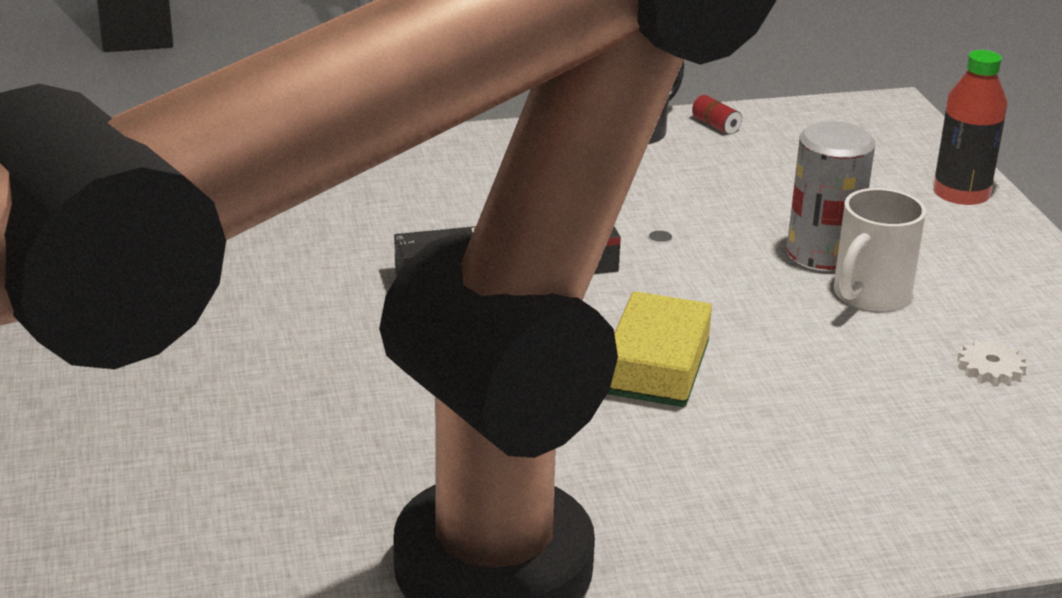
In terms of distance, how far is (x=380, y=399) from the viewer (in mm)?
1344

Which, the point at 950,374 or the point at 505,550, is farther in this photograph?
the point at 950,374

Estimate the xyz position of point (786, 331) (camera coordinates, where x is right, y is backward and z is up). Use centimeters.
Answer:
(21.6, -144.6, -2.8)

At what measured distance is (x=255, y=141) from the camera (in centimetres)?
84.5

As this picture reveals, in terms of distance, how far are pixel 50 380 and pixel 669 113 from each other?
2.452 feet

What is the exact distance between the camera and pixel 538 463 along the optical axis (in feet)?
3.58

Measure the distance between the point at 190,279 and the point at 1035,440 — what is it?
0.75 meters

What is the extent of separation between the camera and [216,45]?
3.64 m

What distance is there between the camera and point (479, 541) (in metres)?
1.11

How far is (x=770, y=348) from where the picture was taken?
56.01 inches

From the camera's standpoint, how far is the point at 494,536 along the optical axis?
1.11m

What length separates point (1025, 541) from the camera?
121.3 cm

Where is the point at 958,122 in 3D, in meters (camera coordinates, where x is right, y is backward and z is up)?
(0.405, -1.614, 0.167)

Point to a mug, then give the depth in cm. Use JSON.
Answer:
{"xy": [879, 249], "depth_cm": 144.7}

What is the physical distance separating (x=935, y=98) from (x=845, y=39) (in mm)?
332

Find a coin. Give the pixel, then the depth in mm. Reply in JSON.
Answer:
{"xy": [660, 237], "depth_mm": 1577}

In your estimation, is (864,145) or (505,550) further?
(864,145)

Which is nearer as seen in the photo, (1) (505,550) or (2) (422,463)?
(1) (505,550)

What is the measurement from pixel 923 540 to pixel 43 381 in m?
0.69
